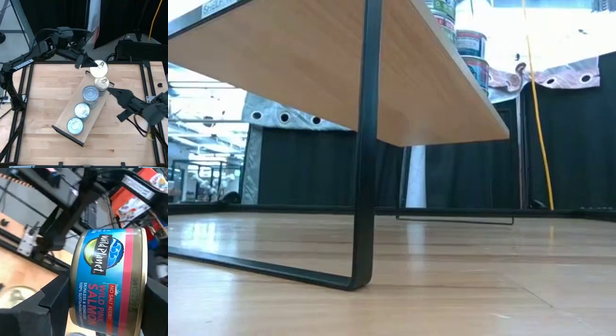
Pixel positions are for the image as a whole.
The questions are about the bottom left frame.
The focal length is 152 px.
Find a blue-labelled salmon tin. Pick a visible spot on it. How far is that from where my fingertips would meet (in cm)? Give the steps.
Where the fingertips would meet: at (100, 280), depth ≈ 11.0 cm
Blue-labelled salmon tin: at (108, 275), depth ≈ 8.6 cm
Forward = object depth - fingertip depth = 8.6 - 11.0 = -2.4 cm
Right of the fingertips ≈ 0.3 cm
Down from the fingertips ≈ -0.7 cm
Straight-line distance = sqrt(forward^2 + right^2 + down^2) = sqrt((-2.4)^2 + 0.3^2 + (-0.7)^2) = 2.5 cm
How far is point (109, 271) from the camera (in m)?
0.087
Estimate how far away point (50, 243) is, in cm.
56.4
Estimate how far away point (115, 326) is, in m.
0.091
